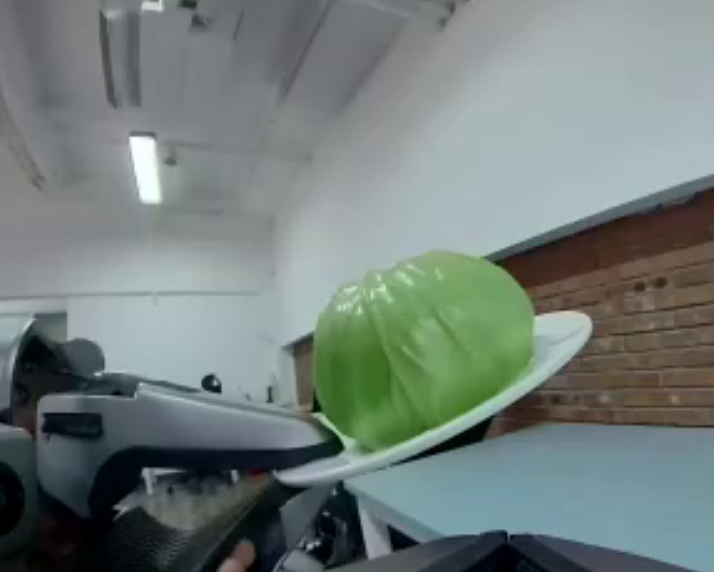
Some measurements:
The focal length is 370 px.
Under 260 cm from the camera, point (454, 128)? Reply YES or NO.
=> YES.
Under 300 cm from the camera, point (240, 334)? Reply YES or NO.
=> NO.
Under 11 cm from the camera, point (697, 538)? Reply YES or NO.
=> NO.
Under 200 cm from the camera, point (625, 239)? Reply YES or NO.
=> YES.
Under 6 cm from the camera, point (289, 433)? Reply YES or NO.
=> NO.
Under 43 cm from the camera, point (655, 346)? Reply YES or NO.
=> NO.
